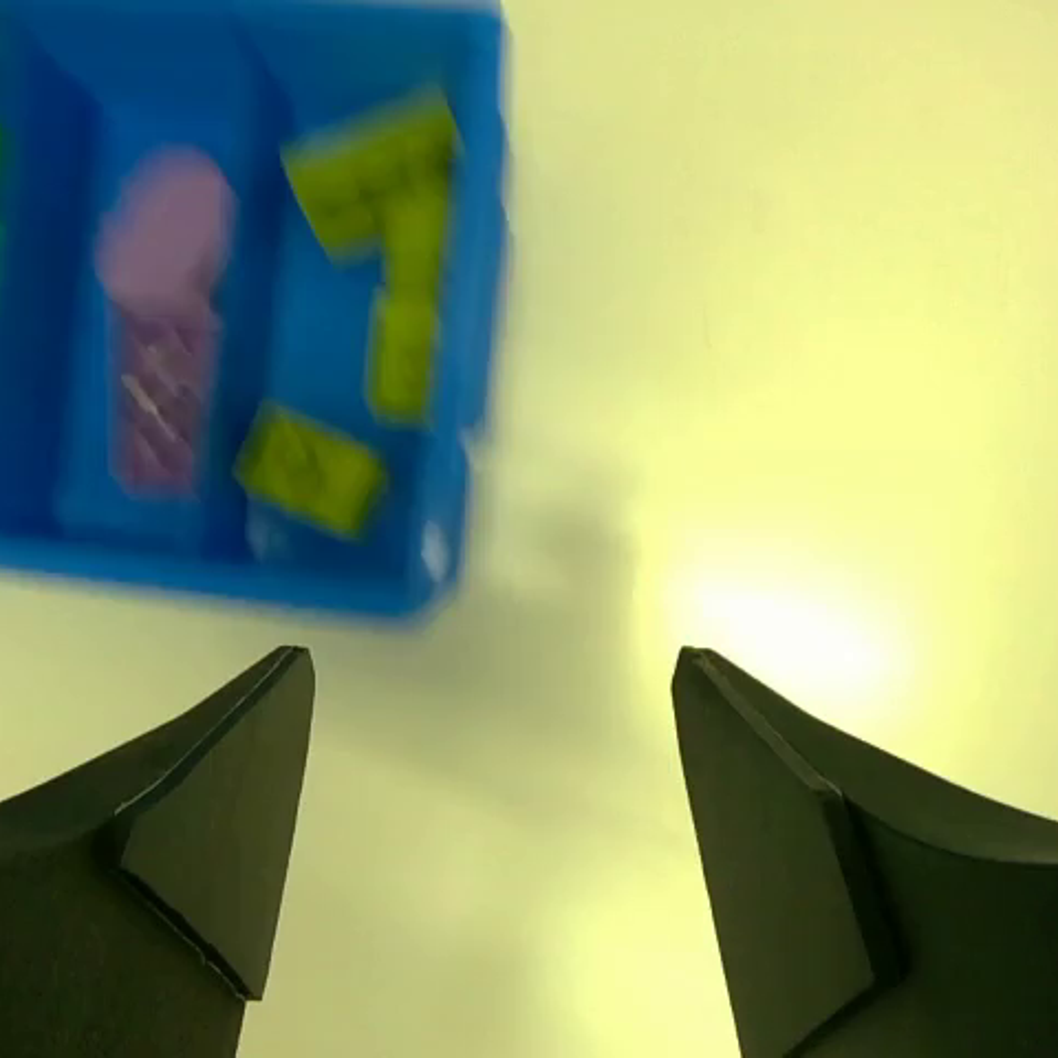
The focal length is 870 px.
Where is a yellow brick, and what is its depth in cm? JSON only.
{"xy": [298, 463], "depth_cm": 33.2}
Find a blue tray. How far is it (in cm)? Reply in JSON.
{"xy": [91, 87], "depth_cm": 31.8}
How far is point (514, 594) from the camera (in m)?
0.351
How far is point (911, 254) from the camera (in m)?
0.344
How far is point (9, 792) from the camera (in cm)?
36.4
